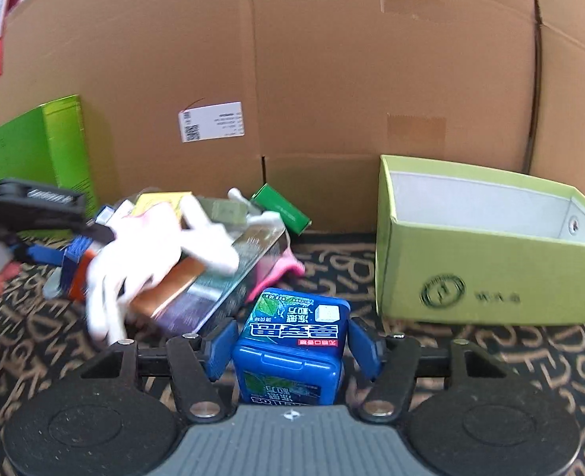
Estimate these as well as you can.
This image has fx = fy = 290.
point x=460, y=177 or point x=453, y=338 nearer to camera
(A) point x=460, y=177
(B) point x=453, y=338
B
How far would I have to move to get from point x=402, y=392 to point x=217, y=218 in a straight line?
(A) 259 mm
(B) 171 mm
(C) 596 mm
(D) 393 mm
A
Quick one: depth of point x=481, y=355?
(A) 123 mm
(B) 71 mm
(C) 214 mm
(D) 371 mm
B
Along the viewing direction, how far away is point x=494, y=265?
(A) 174 mm
(B) 86 mm
(C) 42 mm
A
